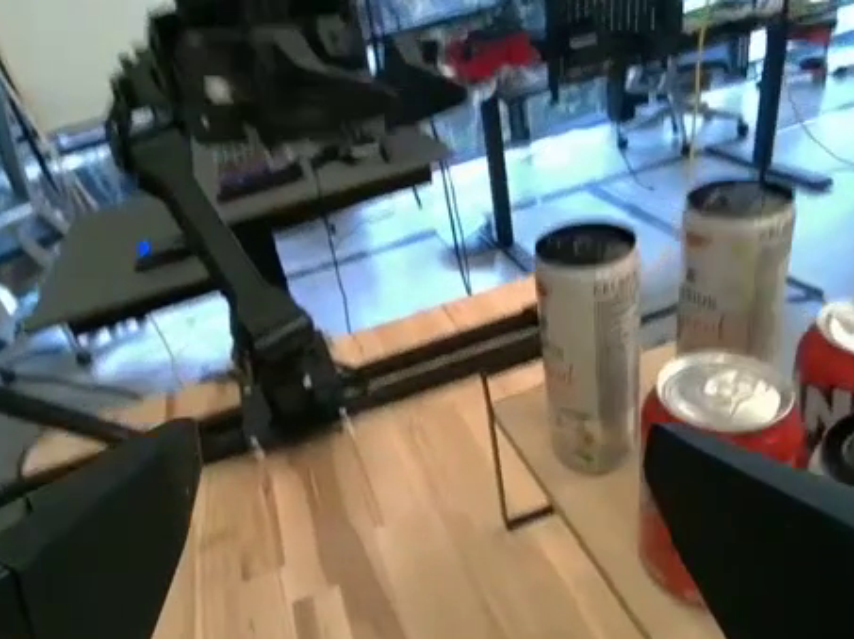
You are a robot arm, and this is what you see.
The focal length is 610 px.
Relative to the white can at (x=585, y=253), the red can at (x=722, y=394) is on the right in the image.
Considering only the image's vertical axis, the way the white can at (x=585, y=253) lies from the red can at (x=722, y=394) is up.
